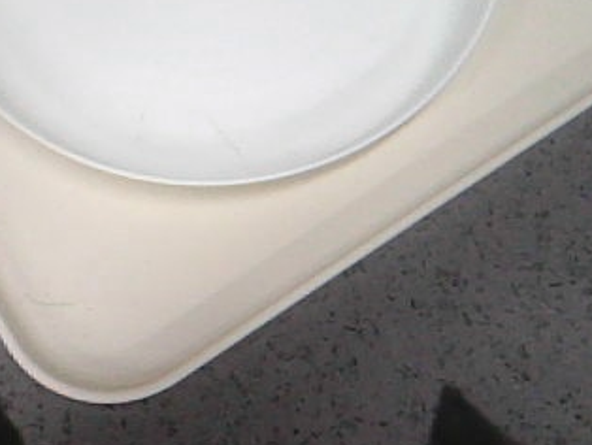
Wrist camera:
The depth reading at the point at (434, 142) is 295 mm.
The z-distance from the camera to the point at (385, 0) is 312 mm.
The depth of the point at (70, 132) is 287 mm.
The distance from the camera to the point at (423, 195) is 288 mm.
